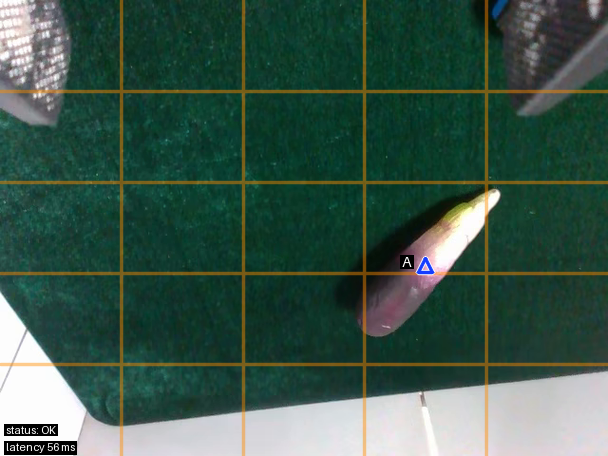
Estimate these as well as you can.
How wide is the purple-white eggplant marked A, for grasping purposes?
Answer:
0.038 metres
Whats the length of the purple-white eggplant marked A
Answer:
0.165 metres
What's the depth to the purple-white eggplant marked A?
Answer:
0.480 metres
